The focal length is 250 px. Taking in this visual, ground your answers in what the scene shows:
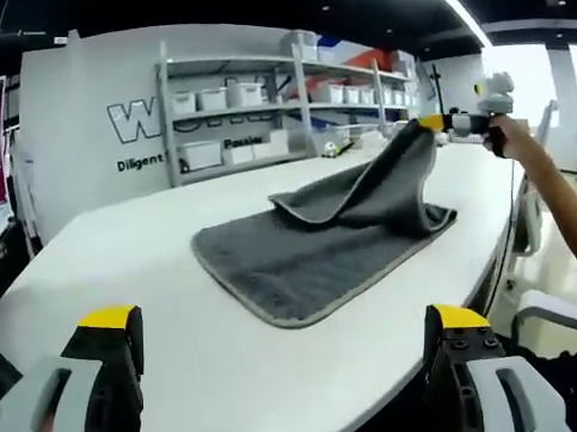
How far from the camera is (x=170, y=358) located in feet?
0.56

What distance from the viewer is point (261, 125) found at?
3110 millimetres

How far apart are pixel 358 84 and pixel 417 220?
447.7cm

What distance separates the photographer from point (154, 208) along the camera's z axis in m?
0.75

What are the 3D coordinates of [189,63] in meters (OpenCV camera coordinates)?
(-0.969, -1.474, 2.015)

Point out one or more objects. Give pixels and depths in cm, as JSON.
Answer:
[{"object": "white table", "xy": [170, 378], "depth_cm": 14.8}, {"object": "dark grey towel", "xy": [301, 259], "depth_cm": 30.5}]

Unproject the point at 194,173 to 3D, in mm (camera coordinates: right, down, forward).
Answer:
(-907, -400, 2299)

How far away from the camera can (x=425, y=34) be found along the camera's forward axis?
3.38 meters

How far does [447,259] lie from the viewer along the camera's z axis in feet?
0.83

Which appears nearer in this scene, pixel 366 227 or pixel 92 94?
pixel 366 227

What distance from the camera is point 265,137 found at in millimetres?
3045

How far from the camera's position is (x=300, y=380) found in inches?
5.80

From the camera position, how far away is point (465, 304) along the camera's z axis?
18.4 cm

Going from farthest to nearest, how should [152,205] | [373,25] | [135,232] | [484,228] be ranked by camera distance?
[373,25]
[152,205]
[135,232]
[484,228]

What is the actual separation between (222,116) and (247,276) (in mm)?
2916

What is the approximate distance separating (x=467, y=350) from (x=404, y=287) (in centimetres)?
17.1

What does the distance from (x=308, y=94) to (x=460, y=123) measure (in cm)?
332.5

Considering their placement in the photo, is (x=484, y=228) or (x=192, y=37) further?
(x=192, y=37)
